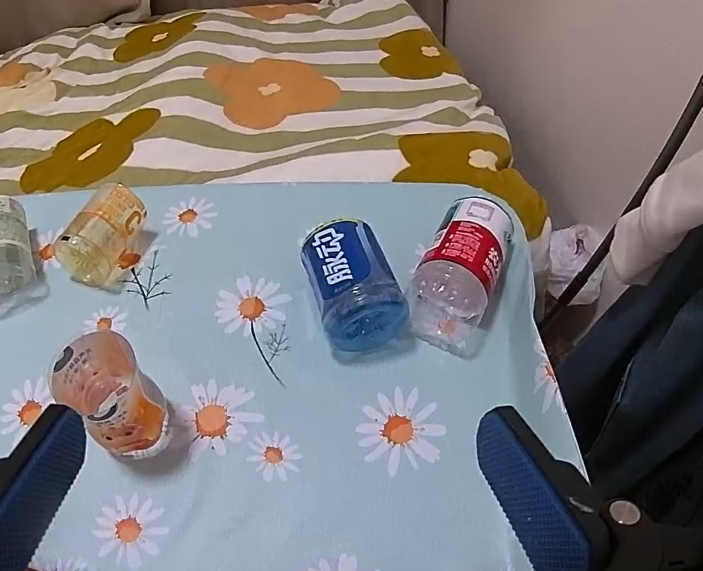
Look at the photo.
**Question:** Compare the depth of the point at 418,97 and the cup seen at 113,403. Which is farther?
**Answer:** point at 418,97

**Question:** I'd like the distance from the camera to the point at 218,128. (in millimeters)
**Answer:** 830

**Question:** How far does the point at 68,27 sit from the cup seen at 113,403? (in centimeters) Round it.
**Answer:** 160

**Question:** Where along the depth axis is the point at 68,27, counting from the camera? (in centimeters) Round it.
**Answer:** 122

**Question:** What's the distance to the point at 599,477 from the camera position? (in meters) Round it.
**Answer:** 0.34

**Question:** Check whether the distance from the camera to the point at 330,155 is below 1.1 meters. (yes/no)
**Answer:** Yes

